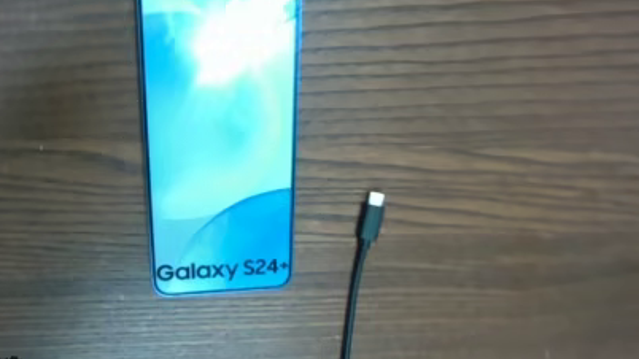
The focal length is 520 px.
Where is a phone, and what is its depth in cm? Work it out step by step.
Pixel: (218, 18)
Opposite edges: (145, 135), (294, 135)
Apparent span = 294 - 145 = 149 px
Physical span ~ 7.4 cm
Depth = focal length * physical span / apparent span = 520 * 7.4 / 149 = 25.8 cm
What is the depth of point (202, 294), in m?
0.288
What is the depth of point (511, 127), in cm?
29.8
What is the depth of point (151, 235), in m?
0.264
